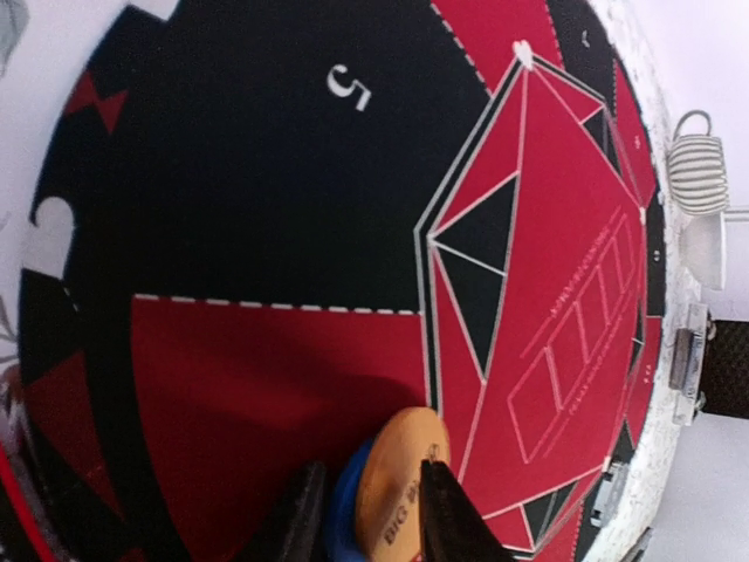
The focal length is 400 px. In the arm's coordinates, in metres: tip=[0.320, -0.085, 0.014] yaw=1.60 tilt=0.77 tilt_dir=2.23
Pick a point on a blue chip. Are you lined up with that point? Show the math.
Blue chip: at (339, 535)
Going straight down, the gripper lands at: (371, 477)
Error right in the image: about -0.012 m
Error up in the image: about -0.014 m
Image right, in the arm's axes = (cos(yaw), sin(yaw)) = (cos(1.60), sin(1.60)) = (-0.029, 1.000)
Image up, in the arm's axes = (-sin(yaw), cos(yaw)) = (-1.000, -0.029)
Move = error right * image right + error up * image up = -0.012 * (-0.029, 1.000) + (-0.014) * (-1.000, -0.029) = (0.014, -0.012) m
Target = tip + move = (0.320, -0.085) + (0.014, -0.012) = (0.334, -0.097) m
Length of the move = sqrt(0.014^2 + (-0.012)^2) = 0.018 m
Lined up (within 0.02 m)? 0.018 < 0.02, so yes
